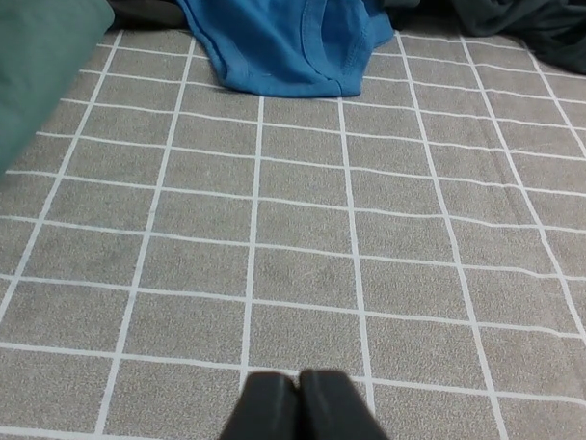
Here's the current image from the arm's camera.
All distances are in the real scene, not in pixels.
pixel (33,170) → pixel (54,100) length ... 5 centimetres
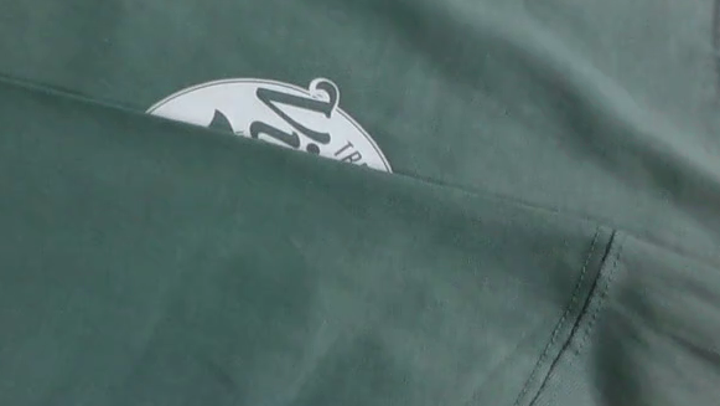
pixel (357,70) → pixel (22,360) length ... 13 centimetres
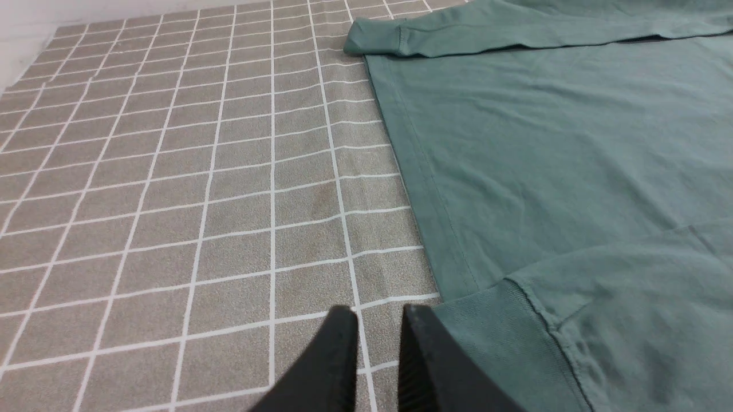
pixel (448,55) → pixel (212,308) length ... 36 centimetres
